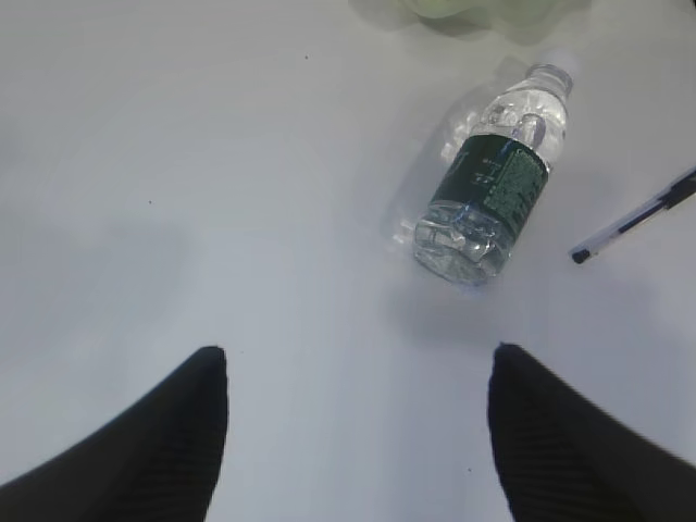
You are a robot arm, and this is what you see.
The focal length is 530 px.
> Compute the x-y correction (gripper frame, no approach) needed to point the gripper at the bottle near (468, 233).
6.7 cm to the right; 3.4 cm down
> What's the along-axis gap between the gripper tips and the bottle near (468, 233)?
19.5 cm
